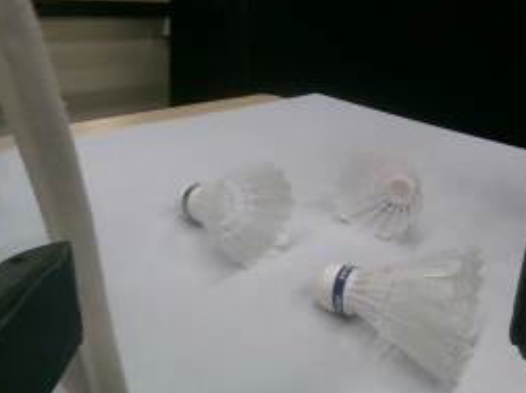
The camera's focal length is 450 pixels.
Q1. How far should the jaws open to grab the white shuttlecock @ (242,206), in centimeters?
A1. 5.9cm, roughly.

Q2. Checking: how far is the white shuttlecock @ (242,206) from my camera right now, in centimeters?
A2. 28.9cm.

